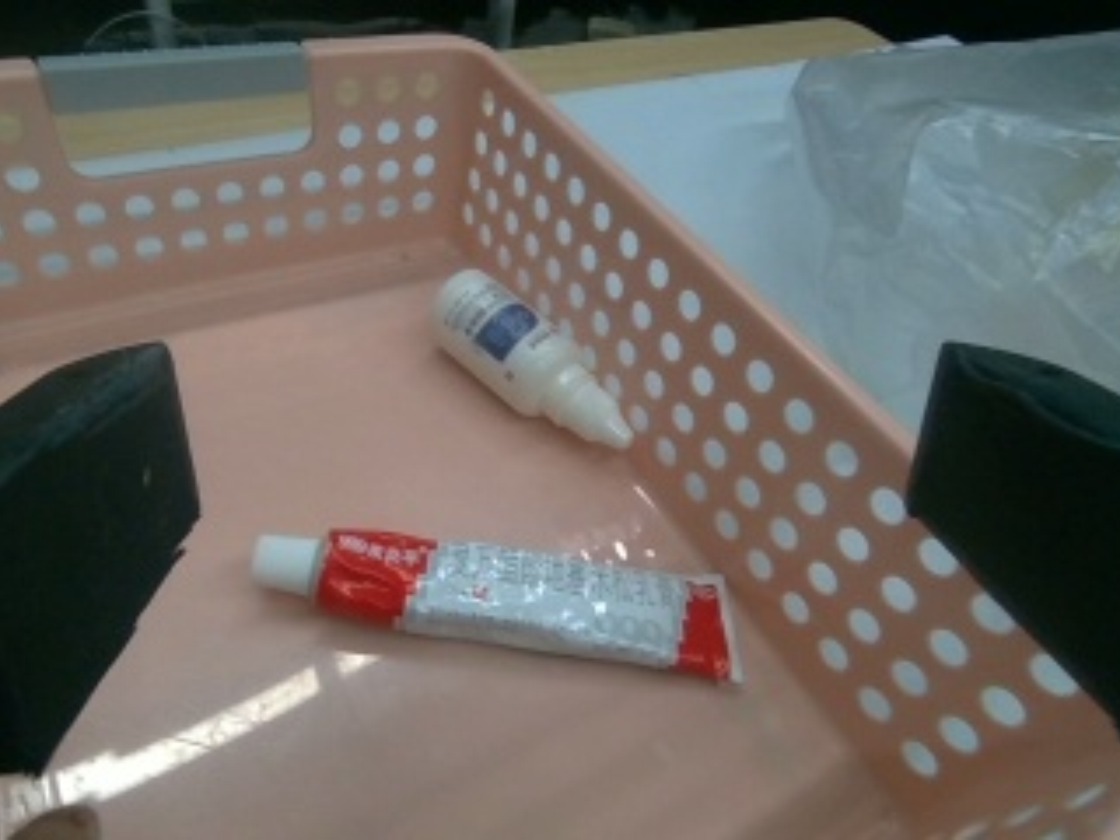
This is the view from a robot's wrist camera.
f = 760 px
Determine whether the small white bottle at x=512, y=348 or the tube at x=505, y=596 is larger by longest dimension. The tube
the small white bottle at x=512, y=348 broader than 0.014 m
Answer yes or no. Yes
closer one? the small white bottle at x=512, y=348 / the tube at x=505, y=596 The tube
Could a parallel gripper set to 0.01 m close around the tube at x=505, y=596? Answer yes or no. No
